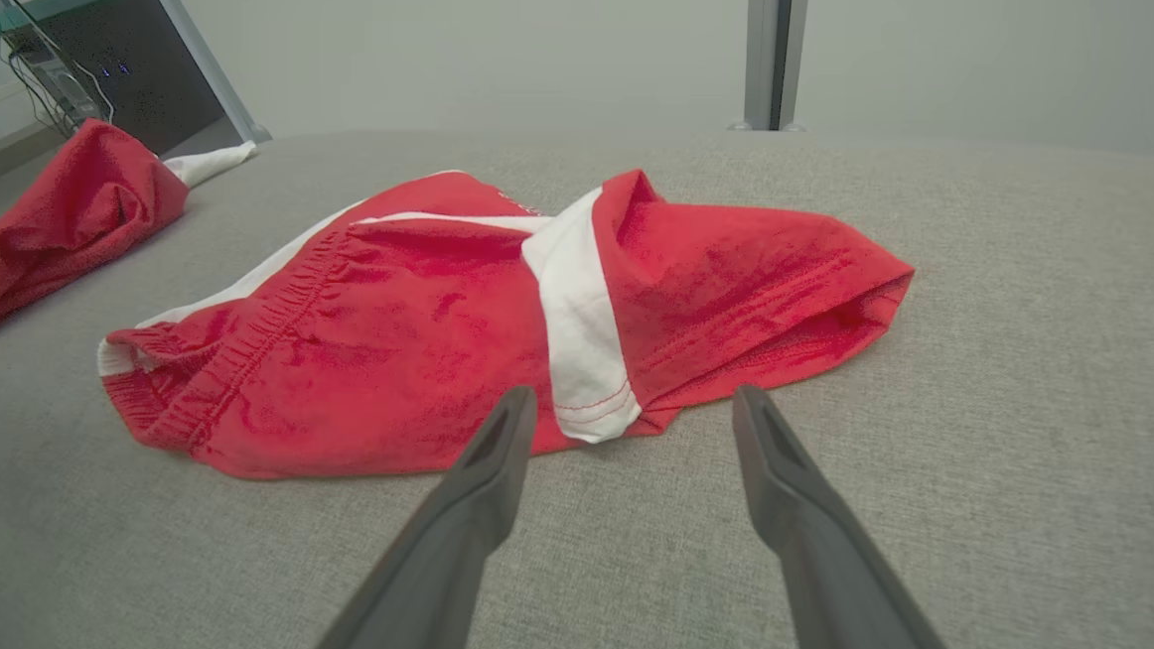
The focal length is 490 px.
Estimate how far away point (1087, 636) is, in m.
0.128
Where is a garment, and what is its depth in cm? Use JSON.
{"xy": [638, 303], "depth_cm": 16.0}
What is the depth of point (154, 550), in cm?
18.8
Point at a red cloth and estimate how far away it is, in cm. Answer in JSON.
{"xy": [103, 196], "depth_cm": 33.8}
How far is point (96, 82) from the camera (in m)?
1.527
